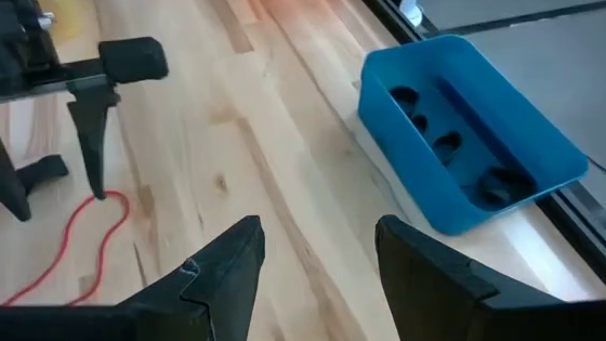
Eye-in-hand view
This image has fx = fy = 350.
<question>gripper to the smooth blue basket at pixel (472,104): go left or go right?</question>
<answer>right</answer>
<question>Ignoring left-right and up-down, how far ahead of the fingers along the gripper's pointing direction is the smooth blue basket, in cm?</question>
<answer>28.3</answer>
